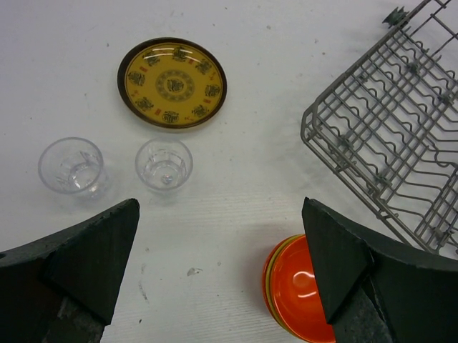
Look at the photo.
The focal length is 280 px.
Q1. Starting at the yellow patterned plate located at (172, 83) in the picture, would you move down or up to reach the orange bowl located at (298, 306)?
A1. Down

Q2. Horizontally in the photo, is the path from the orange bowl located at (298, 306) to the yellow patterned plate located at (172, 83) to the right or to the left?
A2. Left

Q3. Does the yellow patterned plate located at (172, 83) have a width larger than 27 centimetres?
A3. Nope

